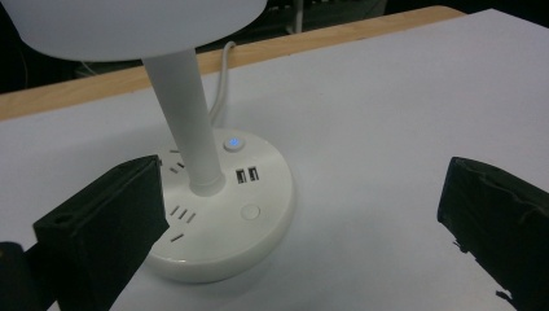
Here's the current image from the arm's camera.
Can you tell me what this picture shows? A white lamp with outlets and USB ports built into its round base stands on a white surface, with dark gripper fingers at either side of the view.
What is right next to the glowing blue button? A pair of USB ports
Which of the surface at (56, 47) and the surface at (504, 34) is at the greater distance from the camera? surface at (504, 34)
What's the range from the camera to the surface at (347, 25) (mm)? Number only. 474
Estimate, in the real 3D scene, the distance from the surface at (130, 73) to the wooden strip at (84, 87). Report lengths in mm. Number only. 57
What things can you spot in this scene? A white lamp with sockets in its base, a pale cable, a white tabletop with a wooden edge, and two dark gripper fingers.
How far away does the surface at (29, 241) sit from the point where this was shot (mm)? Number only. 196
